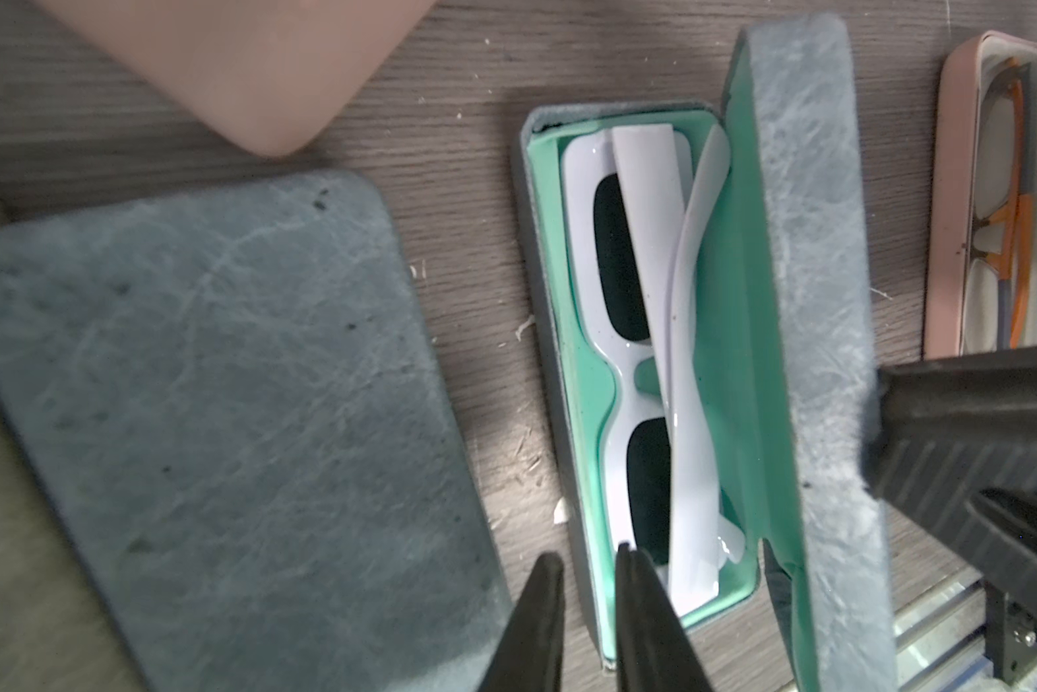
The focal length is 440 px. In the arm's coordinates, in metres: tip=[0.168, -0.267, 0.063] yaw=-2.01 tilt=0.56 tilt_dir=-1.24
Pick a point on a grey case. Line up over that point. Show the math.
Grey case: pixel (197, 336)
Where the gripper would land: (520, 490)
Gap right in the image ≈ -0.066 m
Gap up in the image ≈ 0.051 m
Image right, in the arm's axes = (cos(yaw), sin(yaw)) = (cos(-2.01), sin(-2.01)) = (-0.425, -0.905)
Image up, in the arm's axes = (-sin(yaw), cos(yaw)) = (0.905, -0.425)
Move = gap right · image right + gap up · image up = -0.066 · (-0.425, -0.905) + 0.051 · (0.905, -0.425) = (0.074, 0.038) m
New position = tip + move = (0.168, -0.267) + (0.074, 0.038) = (0.242, -0.229) m
Length of the move = √(0.074² + 0.038²) = 0.083 m
Lined up to begin with (within 0.02 m)? 0.083 ≥ 0.02, so no
